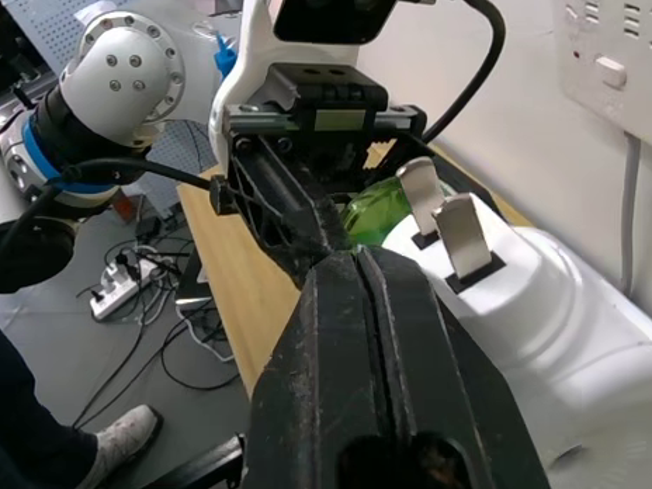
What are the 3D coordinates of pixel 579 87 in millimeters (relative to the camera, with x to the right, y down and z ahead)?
(140, -86, 299)

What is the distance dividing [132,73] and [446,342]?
0.751ft

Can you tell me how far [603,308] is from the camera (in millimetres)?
101

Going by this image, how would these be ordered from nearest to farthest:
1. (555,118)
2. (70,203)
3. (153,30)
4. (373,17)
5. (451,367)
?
(451,367), (373,17), (153,30), (70,203), (555,118)

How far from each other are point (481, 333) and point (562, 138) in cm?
32.2

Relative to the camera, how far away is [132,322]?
157.4 centimetres

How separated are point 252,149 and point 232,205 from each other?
0.076ft

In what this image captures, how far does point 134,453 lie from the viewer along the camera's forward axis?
48.41 inches

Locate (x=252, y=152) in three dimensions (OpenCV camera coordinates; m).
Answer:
(-0.024, -0.030, 0.175)

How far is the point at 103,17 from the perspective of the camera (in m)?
0.25

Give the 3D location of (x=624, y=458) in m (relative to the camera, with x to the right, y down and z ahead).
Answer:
(0.058, 0.042, 0.111)

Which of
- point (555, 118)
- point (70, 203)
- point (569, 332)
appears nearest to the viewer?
point (569, 332)

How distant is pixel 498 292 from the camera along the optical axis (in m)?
0.10

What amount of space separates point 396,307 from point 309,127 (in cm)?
11.1

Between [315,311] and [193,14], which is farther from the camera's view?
[193,14]

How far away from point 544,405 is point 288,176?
9.1 cm

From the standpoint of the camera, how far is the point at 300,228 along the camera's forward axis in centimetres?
13.6

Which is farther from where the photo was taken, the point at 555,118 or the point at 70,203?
the point at 555,118

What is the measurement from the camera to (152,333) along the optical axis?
1512 mm

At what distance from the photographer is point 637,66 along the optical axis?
252 mm

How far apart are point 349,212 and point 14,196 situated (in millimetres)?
230

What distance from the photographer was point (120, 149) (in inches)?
11.24
